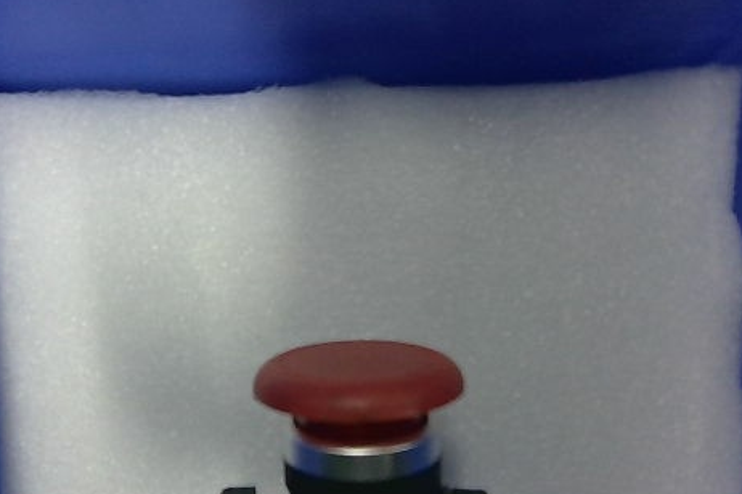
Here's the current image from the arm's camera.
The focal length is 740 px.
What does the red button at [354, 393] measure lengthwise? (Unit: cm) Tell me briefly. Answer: I'd say 4.2 cm.
